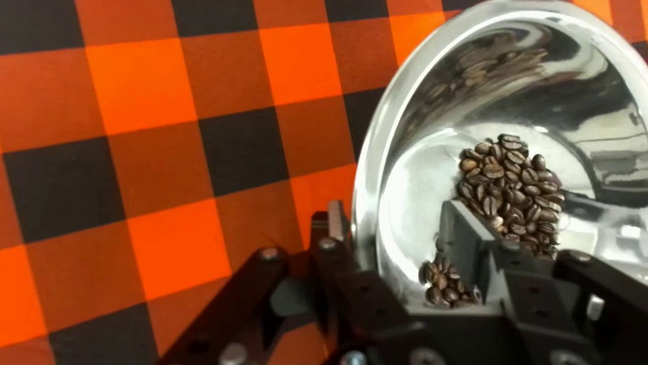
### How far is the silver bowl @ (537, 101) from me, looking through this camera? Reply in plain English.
It's about 0.211 m away.

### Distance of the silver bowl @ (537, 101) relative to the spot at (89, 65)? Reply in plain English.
Somewhere around 0.232 m.

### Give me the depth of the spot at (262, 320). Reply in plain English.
0.098 m, roughly.

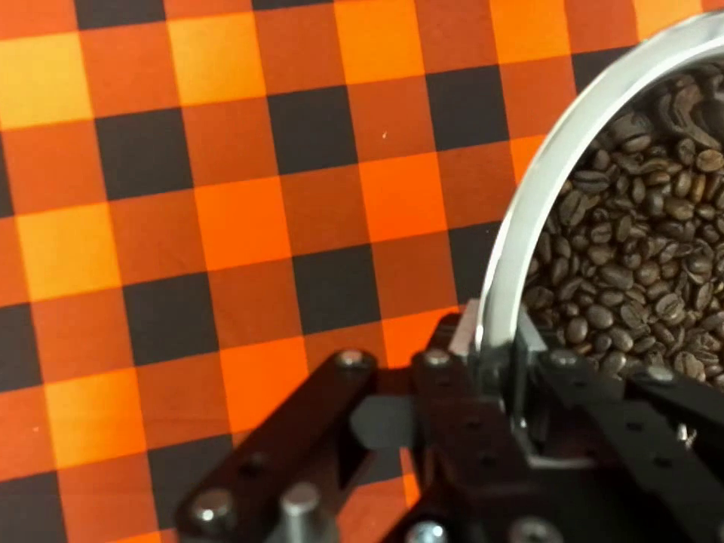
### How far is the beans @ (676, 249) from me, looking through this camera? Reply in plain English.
It's about 0.206 m away.

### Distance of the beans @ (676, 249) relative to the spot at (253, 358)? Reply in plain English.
Somewhere around 0.192 m.

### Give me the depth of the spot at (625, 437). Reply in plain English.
0.093 m, roughly.

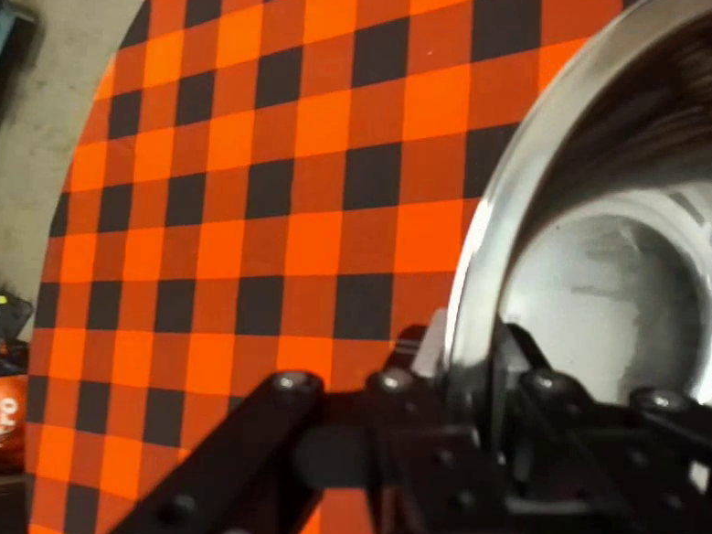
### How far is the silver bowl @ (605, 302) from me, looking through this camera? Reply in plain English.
It's about 0.220 m away.

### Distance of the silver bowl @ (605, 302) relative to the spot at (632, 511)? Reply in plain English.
Somewhere around 0.140 m.

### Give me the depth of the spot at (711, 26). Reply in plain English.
0.155 m, roughly.

